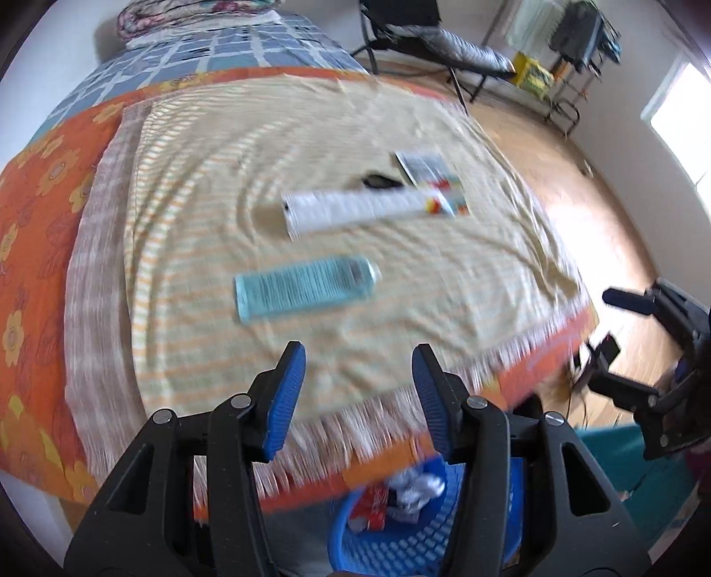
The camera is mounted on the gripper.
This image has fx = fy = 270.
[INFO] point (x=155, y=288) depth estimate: 0.169 meters.
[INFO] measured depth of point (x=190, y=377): 0.153 meters.
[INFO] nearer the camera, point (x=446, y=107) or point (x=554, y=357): Point (x=554, y=357).
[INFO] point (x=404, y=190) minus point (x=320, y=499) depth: 0.122 meters.
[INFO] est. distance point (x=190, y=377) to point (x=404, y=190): 0.253 meters.
